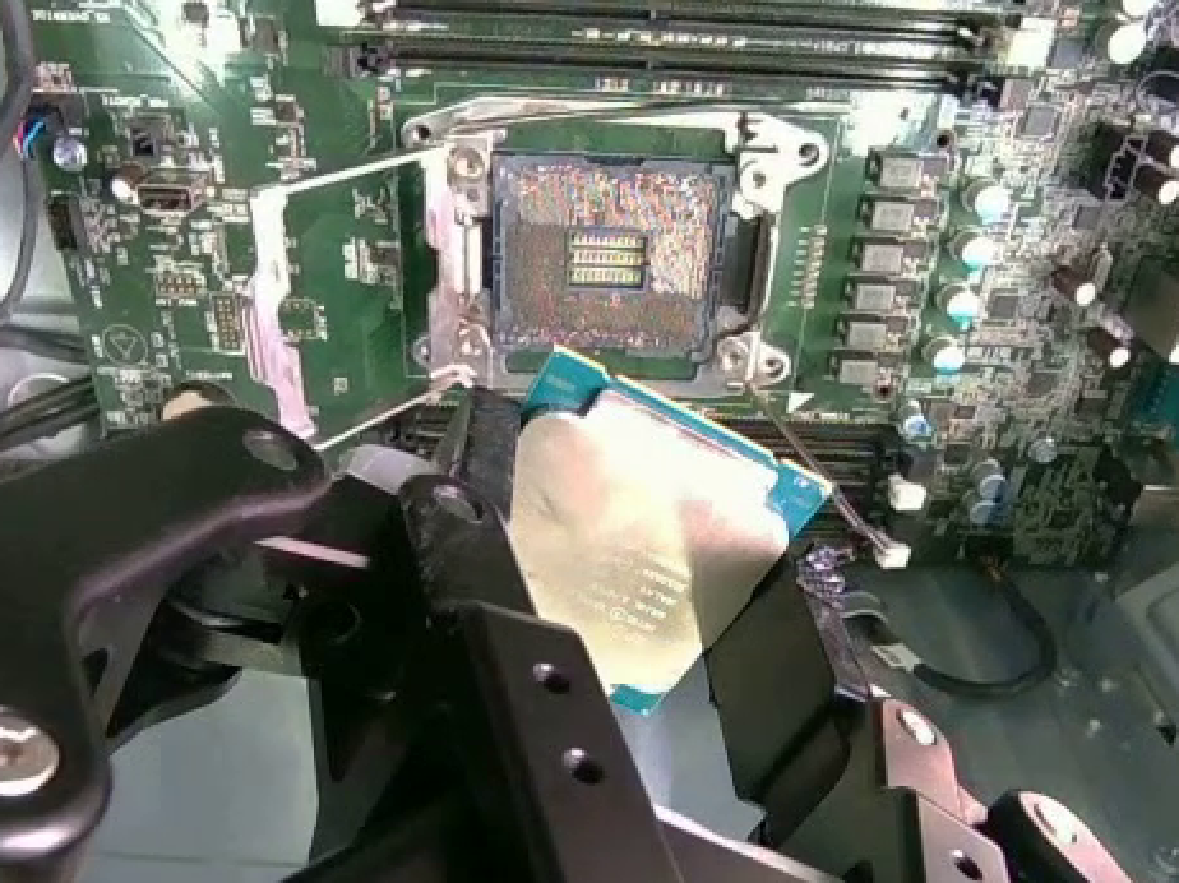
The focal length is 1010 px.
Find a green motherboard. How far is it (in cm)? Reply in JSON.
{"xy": [861, 192], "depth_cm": 24.9}
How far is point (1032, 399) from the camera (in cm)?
28.1
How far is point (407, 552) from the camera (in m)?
0.104
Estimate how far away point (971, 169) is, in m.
0.246
